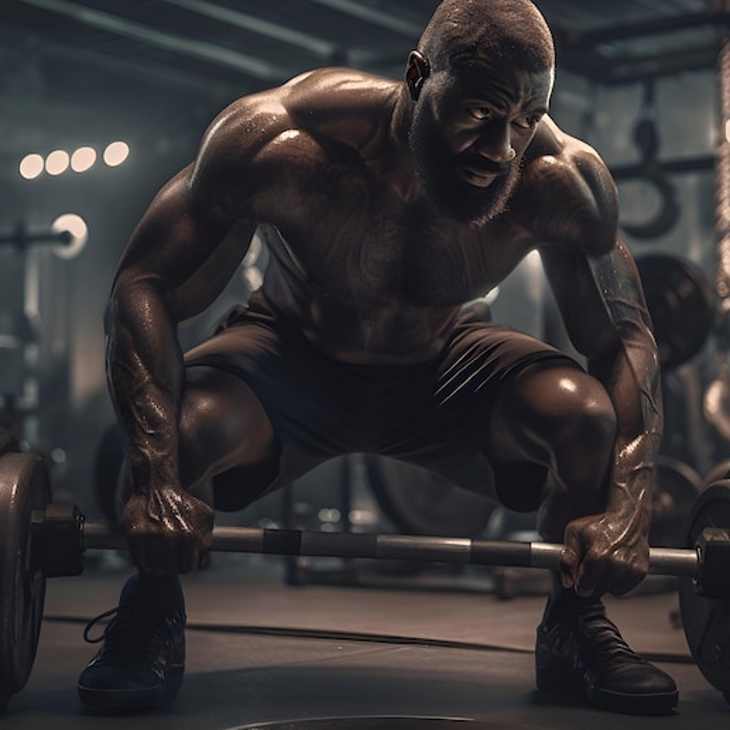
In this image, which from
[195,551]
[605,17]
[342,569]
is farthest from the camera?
[605,17]

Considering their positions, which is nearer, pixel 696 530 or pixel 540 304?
pixel 696 530

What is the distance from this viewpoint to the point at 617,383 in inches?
96.1

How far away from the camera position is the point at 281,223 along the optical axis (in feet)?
7.89

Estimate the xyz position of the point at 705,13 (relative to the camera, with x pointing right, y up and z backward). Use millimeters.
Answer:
(1111, 1148, -4487)

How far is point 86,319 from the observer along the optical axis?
370 inches

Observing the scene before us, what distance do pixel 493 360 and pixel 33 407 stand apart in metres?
5.26

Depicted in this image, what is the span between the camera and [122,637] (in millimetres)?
2381

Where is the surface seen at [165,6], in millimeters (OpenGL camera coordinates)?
(-988, 1780, -6850)

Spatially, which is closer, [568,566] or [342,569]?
[568,566]

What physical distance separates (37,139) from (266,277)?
276 inches

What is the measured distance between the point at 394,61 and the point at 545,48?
9.37 ft

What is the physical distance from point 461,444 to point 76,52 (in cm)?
582

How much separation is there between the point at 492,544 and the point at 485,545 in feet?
0.04

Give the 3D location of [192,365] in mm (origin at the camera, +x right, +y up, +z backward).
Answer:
(-311, 0, -2504)

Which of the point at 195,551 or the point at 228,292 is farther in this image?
the point at 228,292

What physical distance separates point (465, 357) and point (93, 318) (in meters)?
7.03

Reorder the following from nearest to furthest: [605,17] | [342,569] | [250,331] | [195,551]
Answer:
[195,551]
[250,331]
[342,569]
[605,17]

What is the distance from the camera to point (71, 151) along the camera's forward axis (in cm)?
951

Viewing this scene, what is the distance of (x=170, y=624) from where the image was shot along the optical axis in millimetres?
2482

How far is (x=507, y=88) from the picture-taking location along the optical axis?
211 cm

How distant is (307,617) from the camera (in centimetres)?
397

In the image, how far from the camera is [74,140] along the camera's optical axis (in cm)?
952
